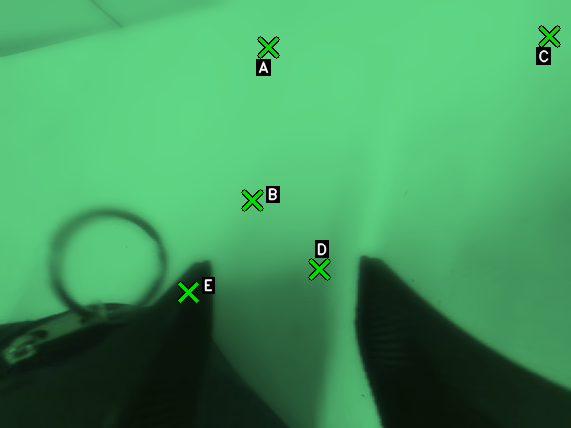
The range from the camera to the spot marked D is 0.26 m.
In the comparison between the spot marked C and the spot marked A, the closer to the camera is the spot marked C.
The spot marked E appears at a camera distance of 0.10 m.
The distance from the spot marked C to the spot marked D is 0.18 m.
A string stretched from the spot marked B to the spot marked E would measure 0.21 m.
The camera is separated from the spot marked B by 0.31 m.
